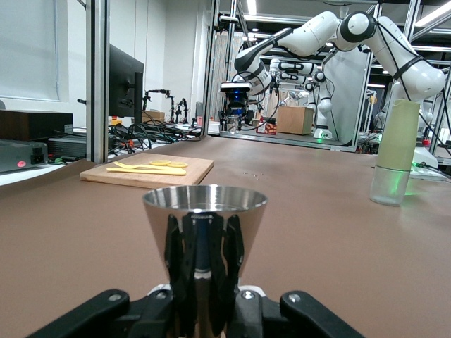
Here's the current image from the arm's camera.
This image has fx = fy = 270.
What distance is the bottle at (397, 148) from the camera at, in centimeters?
59.5 cm

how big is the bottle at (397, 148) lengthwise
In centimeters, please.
23.4 cm

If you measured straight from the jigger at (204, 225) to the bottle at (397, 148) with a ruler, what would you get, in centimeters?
63.4 cm

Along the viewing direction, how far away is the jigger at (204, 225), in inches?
3.6 in

